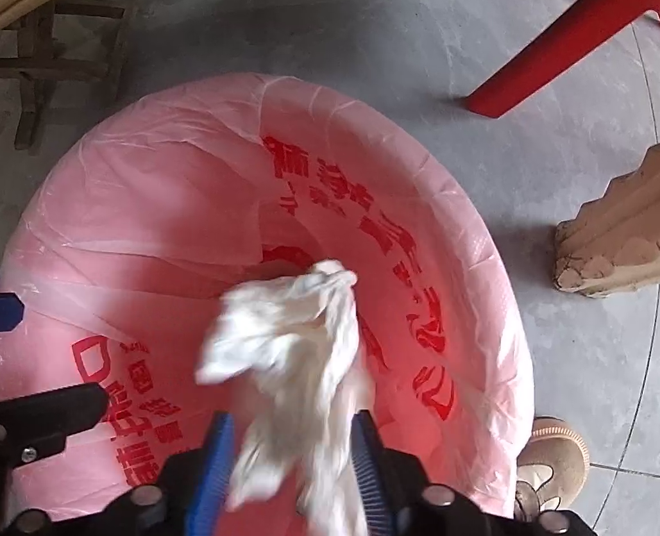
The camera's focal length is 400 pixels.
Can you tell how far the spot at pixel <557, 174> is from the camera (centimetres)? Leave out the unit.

38.3

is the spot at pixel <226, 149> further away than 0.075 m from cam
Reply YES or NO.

YES

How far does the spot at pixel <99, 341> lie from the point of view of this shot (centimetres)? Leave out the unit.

23.0

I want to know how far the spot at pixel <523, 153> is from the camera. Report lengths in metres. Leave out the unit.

0.394

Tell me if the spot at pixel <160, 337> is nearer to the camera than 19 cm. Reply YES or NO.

NO

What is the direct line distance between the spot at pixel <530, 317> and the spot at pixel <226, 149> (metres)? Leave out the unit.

0.327

